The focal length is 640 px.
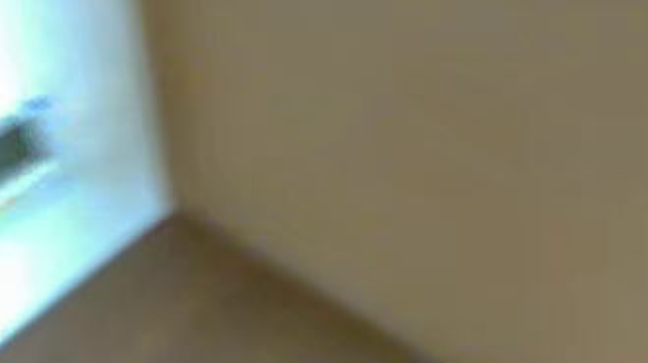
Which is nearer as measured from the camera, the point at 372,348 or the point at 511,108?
the point at 511,108

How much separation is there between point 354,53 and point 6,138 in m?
0.320

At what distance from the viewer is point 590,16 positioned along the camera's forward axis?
386 millimetres

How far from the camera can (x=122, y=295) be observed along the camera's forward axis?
2.482 ft

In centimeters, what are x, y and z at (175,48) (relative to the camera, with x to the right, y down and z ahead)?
(-14.9, -13.6, 67.3)

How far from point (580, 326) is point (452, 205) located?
15.2 centimetres

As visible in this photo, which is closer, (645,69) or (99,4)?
(645,69)

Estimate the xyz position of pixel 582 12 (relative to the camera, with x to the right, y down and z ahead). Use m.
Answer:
(0.163, -0.106, 0.388)

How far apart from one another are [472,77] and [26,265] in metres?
0.507

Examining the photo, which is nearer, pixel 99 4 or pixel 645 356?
pixel 645 356

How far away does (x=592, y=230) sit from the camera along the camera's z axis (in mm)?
468

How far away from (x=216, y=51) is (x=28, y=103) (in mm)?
174

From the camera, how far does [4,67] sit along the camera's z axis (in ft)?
1.898

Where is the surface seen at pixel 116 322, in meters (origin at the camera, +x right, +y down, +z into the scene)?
(-0.228, 0.158, 0.731)

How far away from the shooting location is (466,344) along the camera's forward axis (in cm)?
63.5

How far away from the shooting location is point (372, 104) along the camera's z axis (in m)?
0.543

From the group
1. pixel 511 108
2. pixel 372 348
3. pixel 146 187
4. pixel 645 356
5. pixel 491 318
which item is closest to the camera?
pixel 511 108

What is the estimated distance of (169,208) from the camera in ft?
2.781

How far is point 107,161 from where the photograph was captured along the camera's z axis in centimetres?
72.1

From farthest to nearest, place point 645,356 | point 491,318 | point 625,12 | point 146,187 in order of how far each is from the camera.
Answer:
1. point 146,187
2. point 491,318
3. point 645,356
4. point 625,12

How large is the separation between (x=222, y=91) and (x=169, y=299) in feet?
0.836

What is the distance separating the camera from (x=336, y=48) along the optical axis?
0.535m

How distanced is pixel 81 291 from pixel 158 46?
0.976 feet
